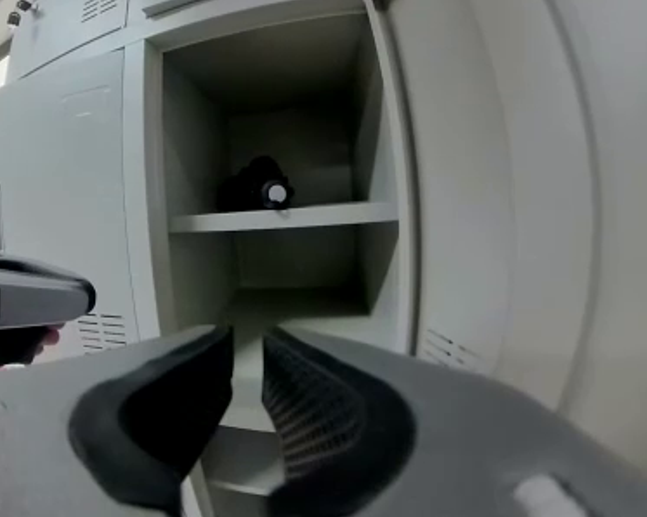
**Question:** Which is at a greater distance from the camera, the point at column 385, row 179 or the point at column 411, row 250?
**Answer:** Farther: the point at column 385, row 179

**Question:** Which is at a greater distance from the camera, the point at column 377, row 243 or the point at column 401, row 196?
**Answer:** Farther: the point at column 377, row 243

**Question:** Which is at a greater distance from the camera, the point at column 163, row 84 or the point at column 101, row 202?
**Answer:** Farther: the point at column 163, row 84

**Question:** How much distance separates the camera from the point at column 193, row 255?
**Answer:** 35.6 centimetres.

